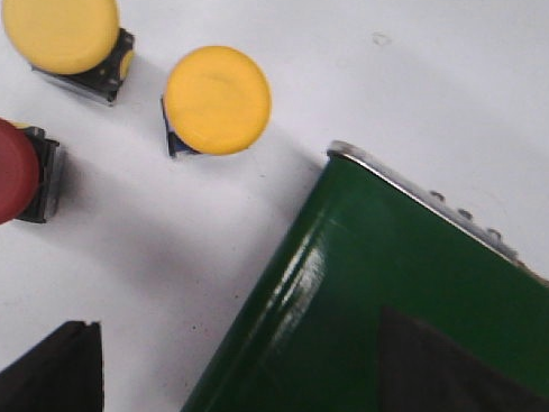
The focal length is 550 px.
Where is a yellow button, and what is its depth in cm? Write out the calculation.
Pixel: (218, 95)
Endpoints: (179, 62), (256, 139)
Size in the image = sqrt((256 - 179)^2 + (139 - 62)^2) = 109 px
True size ≈ 3.8 cm
Distance = focal length * true size / size in the image = 550 * 3.8 / 109 = 19.2 cm
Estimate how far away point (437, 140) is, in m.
0.283
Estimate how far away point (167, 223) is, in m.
0.265
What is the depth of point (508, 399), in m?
0.081
